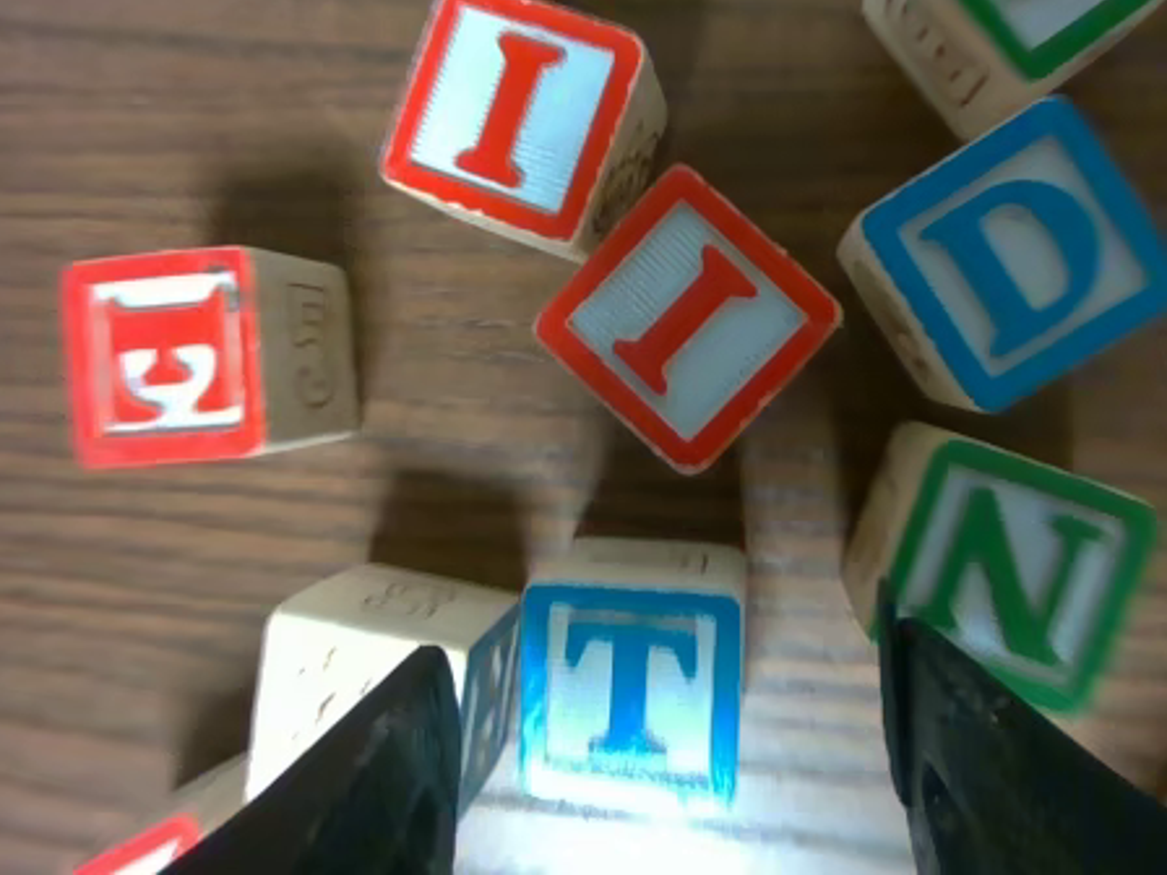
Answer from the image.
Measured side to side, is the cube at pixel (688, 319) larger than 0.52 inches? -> yes
